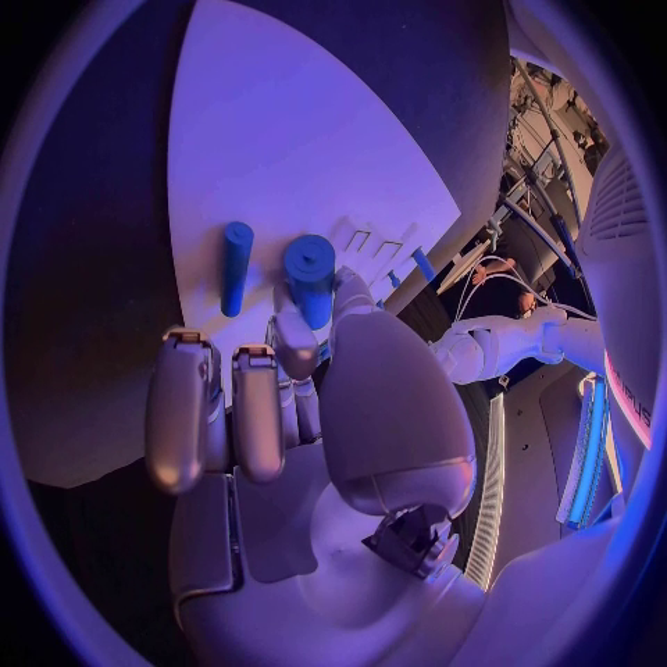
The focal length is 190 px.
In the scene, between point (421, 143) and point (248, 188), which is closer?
point (248, 188)

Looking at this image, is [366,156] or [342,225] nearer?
[366,156]

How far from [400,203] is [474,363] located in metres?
0.309

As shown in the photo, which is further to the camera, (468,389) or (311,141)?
(468,389)

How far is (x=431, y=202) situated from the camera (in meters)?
0.178

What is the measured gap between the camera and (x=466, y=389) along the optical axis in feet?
6.591

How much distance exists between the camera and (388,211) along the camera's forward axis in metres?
0.152

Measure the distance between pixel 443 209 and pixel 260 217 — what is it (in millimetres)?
251

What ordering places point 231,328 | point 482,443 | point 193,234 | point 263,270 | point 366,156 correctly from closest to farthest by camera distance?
point 193,234 < point 366,156 < point 263,270 < point 231,328 < point 482,443

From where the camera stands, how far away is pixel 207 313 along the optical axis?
0.117m

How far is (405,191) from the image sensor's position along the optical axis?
140 mm

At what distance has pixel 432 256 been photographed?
378mm

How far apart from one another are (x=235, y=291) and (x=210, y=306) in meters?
0.034

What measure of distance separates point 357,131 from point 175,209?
0.095 metres

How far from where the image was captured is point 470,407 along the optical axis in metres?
1.924

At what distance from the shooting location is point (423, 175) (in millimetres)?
135

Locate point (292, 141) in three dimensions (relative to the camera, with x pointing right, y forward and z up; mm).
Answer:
(-16, 67, 70)

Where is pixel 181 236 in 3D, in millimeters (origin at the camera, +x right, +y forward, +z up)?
(-68, 67, 36)

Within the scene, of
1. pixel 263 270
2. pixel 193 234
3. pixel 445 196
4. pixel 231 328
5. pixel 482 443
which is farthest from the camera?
pixel 482 443

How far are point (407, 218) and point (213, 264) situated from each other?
0.619ft

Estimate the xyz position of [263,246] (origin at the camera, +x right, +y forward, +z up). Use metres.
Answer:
(-0.040, 0.107, 0.042)

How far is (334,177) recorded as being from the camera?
3.78 inches

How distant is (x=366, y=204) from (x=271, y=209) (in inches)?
3.02
